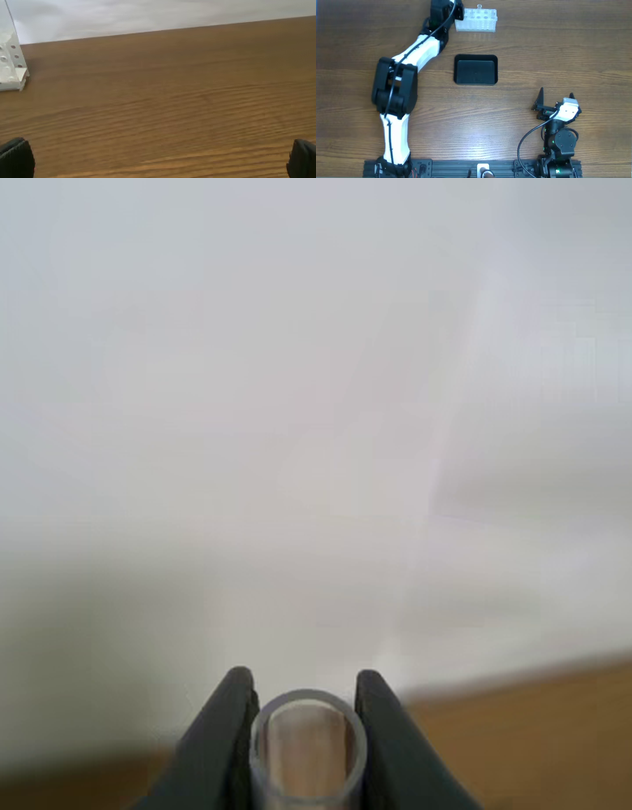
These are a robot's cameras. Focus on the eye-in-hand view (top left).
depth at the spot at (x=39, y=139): 0.35 m
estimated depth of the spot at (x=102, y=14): 0.59 m
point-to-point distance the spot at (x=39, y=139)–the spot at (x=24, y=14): 0.34 m
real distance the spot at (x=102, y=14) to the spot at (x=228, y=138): 0.40 m
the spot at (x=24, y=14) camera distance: 0.57 m
